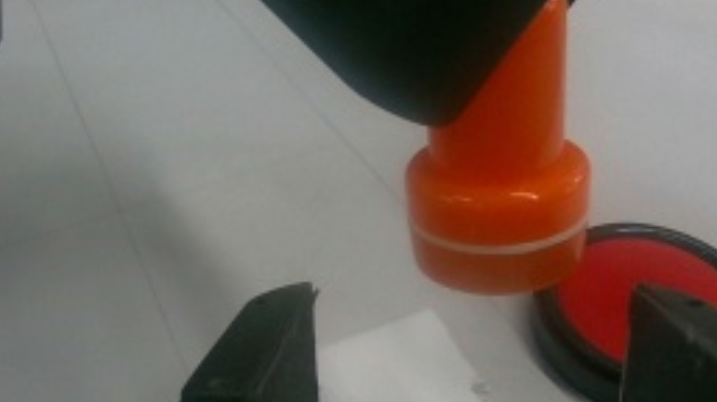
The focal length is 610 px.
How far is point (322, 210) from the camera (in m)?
0.22
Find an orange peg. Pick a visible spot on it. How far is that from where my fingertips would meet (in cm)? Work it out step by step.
Where the fingertips would meet: at (465, 330), depth ≈ 11.2 cm
Orange peg: at (497, 177), depth ≈ 7.6 cm
Ahead = object depth − fingertip depth = 7.6 − 11.2 = -3.6 cm
Right of the fingertips ≈ 0.1 cm
Down from the fingertips ≈ -2.1 cm
Distance = √(ahead² + right² + down²) = √((-3.6)² + 0.1² + (-2.1)²) = 4.2 cm
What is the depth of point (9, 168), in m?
0.23
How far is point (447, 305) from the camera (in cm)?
19.0
